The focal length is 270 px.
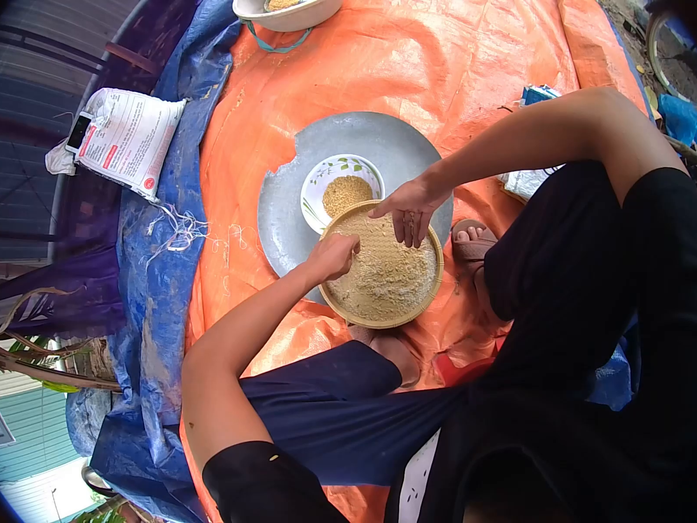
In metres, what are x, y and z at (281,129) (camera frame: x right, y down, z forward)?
(-0.194, -0.383, 0.695)

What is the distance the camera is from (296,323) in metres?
0.655

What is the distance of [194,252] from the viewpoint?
2.603 ft

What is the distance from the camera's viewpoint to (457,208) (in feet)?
1.938

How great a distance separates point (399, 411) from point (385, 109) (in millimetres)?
694

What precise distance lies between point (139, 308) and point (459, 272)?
1.152 meters

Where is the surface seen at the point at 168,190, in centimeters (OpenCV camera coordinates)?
(-71.5, -28.0, 86.3)

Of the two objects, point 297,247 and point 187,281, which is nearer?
point 297,247

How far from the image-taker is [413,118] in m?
0.610

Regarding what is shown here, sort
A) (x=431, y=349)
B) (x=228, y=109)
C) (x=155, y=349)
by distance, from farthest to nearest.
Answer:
1. (x=228, y=109)
2. (x=155, y=349)
3. (x=431, y=349)

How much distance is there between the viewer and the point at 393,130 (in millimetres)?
603

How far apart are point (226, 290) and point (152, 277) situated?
28.1 cm

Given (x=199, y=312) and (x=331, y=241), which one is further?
(x=199, y=312)

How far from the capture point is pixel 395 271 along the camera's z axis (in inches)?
22.40

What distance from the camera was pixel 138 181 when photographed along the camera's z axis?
2.441ft

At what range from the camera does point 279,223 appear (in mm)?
703

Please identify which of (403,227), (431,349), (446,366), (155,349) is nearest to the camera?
(403,227)

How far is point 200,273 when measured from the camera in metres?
0.822

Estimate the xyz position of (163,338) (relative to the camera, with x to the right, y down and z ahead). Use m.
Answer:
(-0.604, 0.261, 0.703)

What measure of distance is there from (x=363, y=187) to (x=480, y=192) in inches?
11.38

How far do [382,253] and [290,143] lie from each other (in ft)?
1.345

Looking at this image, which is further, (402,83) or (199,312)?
(199,312)

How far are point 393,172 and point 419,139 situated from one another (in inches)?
4.40
